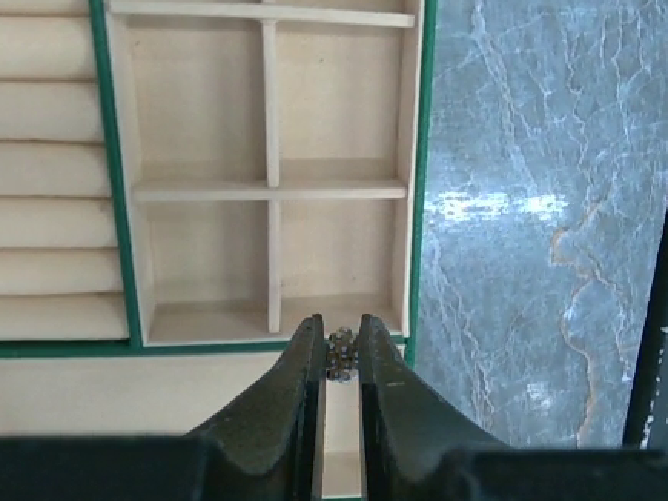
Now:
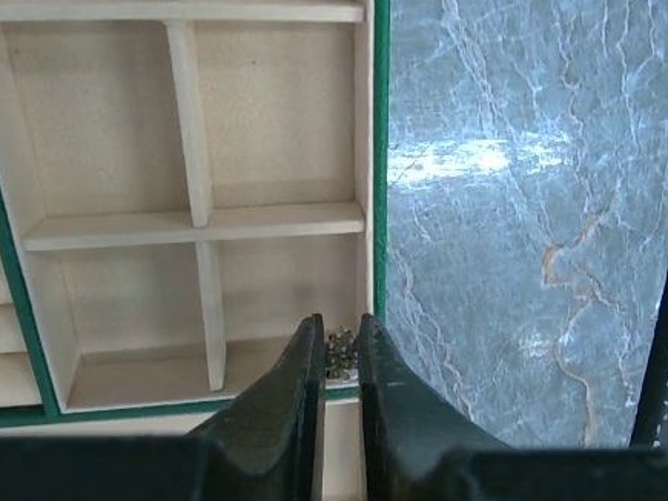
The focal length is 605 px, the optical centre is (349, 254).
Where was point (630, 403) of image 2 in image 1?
[626, 378]
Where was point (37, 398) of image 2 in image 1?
[125, 333]
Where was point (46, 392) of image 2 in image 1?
[134, 327]
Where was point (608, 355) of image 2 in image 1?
[607, 331]
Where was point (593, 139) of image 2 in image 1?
[593, 136]
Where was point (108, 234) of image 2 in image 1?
[198, 191]
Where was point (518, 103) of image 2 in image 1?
[531, 104]
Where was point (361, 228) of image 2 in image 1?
[404, 195]
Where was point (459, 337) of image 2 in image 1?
[478, 307]
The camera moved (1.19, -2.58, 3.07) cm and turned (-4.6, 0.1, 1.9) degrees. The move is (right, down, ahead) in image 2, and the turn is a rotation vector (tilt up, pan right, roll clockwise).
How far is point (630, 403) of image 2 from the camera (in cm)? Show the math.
In image 1: (626, 378)
Lens distortion: small
Without the rotation = (626, 378) rotated by (4.6, -0.1, -1.9) degrees = (624, 319)
Disparity in y = 319 - 403 = -84 px
Pixels from centre = 319 - 254 = 65 px
Depth = (focal length · move down - pixels from centre · move ahead) / disparity = (605 · (-2.58) - 65 · 3.07) / (-84) = (-1560.9 - 199.55) / (-84) = -1760.45 / (-84) = 21.0 cm
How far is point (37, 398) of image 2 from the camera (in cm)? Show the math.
In image 1: (125, 333)
Lens distortion: small
Without the rotation = (125, 333) rotated by (4.6, -0.1, -1.9) degrees = (127, 291)
Disparity in y = 291 - 398 = -107 px
Pixels from centre = 291 - 254 = 37 px
Depth = (focal length · move down - pixels from centre · move ahead) / disparity = (605 · (-2.58) - 37 · 3.07) / (-107) = (-1560.9 - 113.59) / (-107) = -1674.49 / (-107) = 15.6 cm
